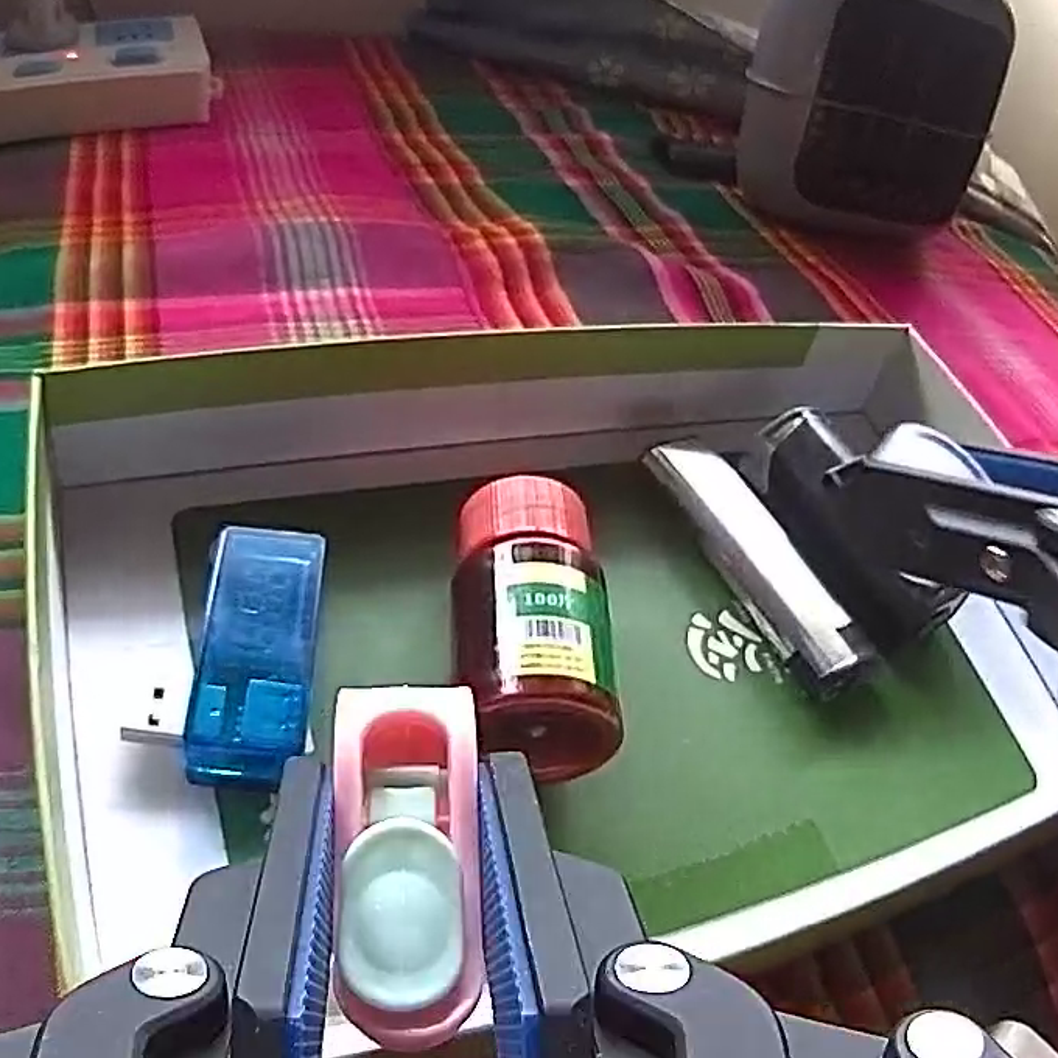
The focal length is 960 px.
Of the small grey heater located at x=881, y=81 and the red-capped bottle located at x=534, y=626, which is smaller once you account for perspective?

red-capped bottle

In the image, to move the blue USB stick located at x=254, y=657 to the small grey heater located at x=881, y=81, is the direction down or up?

up

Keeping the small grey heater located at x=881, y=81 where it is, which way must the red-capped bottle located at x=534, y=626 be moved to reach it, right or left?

right

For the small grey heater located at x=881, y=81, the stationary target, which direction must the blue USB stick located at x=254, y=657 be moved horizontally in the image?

right

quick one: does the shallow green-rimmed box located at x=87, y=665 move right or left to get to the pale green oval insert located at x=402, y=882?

right

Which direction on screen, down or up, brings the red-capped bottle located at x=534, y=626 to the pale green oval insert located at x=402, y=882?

down

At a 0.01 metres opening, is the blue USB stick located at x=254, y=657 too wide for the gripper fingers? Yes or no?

Yes

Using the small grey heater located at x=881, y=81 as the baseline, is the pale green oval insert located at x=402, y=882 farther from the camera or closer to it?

closer

